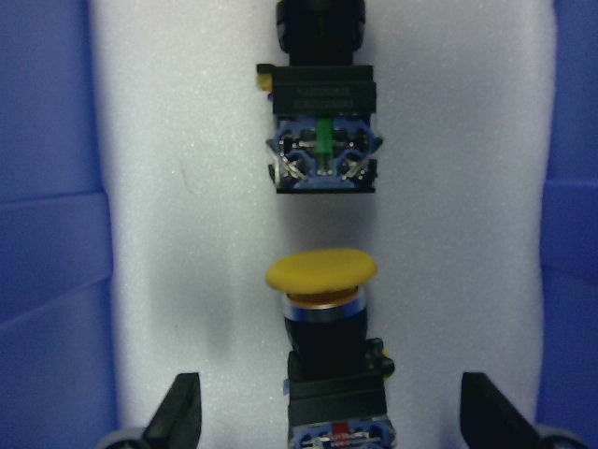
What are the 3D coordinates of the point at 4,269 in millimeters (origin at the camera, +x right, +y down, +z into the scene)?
(-77, 11, 112)

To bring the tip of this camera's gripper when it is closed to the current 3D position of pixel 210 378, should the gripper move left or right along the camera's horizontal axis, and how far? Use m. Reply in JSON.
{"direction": "left", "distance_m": 0.049}

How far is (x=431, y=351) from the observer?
17.7 centimetres

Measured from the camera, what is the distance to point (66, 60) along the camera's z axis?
0.15m

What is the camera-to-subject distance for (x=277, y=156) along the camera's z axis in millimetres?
139

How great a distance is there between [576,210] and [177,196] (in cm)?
14.5

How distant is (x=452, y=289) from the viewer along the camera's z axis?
17.4 cm

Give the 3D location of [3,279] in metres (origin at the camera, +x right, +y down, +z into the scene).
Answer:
(-0.077, 0.014, 0.112)

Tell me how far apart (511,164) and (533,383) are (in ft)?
0.30

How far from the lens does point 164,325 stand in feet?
0.57

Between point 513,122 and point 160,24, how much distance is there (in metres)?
0.14

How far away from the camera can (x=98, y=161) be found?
165mm

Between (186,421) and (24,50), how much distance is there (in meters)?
0.12

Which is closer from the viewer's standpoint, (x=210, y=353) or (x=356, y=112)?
(x=356, y=112)

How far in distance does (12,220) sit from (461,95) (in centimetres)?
15.4

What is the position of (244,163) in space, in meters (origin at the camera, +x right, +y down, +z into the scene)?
(-0.022, -0.024, 0.167)

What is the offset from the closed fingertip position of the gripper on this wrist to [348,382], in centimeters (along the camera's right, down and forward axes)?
(0.3, -0.5, -1.3)

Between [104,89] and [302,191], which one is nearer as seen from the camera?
[302,191]

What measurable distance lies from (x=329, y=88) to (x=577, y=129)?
0.295 ft

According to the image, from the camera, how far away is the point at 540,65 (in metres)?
0.16

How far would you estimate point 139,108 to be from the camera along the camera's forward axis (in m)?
0.16

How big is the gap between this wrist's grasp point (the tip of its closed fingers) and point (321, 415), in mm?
16

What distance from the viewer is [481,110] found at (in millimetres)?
165

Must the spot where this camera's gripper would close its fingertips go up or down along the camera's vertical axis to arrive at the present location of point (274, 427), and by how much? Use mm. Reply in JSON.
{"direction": "down", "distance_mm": 26}
